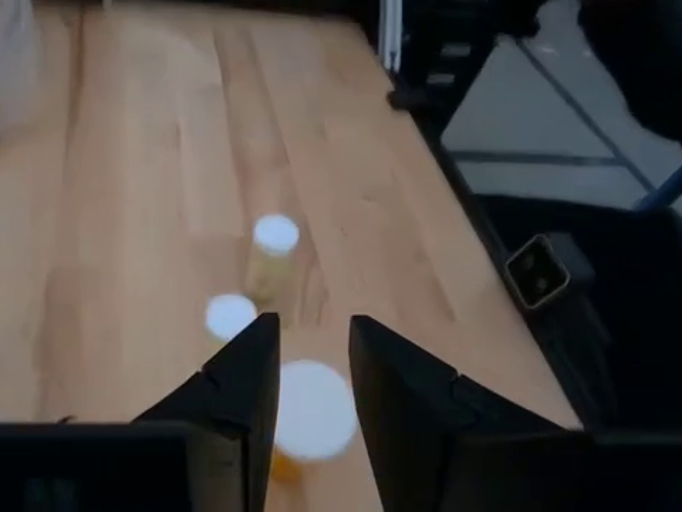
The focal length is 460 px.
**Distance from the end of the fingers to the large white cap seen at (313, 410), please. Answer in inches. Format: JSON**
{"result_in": 4.6}

